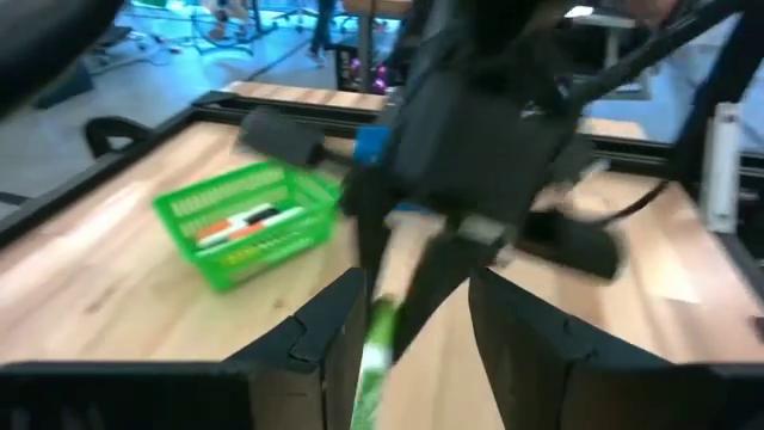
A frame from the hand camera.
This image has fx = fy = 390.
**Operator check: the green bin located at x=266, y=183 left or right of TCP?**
Left

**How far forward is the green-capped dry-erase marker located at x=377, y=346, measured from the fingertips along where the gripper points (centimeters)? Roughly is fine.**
6 centimeters

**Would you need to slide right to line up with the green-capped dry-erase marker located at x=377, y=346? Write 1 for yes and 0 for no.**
0

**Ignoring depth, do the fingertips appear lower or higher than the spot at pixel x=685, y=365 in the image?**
Higher

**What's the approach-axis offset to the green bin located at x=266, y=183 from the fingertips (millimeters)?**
323 millimeters

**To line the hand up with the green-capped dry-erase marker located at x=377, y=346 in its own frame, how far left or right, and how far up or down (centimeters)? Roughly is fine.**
Left by 1 centimeter and down by 7 centimeters

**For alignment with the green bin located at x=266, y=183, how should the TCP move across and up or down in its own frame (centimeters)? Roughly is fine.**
Left by 14 centimeters / down by 5 centimeters

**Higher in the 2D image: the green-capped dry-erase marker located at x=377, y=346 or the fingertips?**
The fingertips

